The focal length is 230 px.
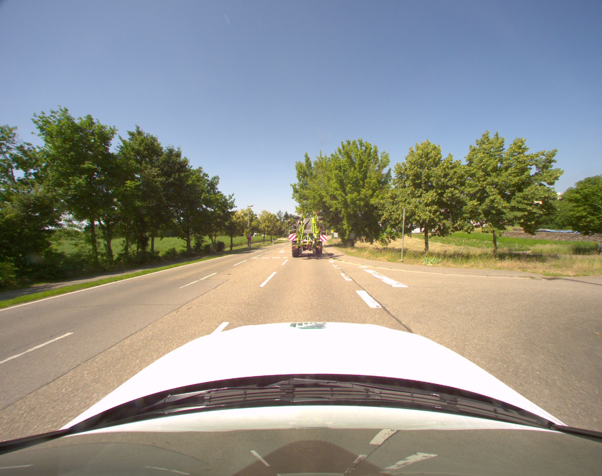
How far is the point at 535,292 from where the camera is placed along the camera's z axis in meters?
6.21

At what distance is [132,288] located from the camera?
7.09 meters

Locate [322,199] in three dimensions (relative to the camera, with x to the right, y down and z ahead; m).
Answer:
(2.08, -4.37, 26.58)

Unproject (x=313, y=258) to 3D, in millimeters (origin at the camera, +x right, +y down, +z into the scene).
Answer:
(572, 1500, 16012)

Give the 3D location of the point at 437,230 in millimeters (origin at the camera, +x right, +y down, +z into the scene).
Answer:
(11781, -537, 20032)

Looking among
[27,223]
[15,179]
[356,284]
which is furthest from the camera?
[15,179]

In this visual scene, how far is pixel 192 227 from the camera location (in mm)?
25988

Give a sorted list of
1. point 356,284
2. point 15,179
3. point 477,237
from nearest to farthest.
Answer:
point 356,284 < point 15,179 < point 477,237

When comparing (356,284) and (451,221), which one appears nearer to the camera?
(356,284)

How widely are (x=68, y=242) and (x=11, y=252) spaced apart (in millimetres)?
3519

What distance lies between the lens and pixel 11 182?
1198 cm

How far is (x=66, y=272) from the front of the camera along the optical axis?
484 inches

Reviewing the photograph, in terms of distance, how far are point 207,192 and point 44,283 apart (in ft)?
58.8

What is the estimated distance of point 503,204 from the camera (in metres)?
13.6

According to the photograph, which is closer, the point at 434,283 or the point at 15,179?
the point at 434,283

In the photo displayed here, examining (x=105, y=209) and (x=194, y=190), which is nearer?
(x=105, y=209)

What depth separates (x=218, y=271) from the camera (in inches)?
407

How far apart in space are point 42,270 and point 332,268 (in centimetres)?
1444

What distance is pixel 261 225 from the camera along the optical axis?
57339mm

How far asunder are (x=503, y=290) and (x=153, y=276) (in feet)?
41.2

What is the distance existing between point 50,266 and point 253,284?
12.3 meters

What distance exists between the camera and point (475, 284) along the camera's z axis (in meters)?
7.23

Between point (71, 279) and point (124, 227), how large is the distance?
7.29 m
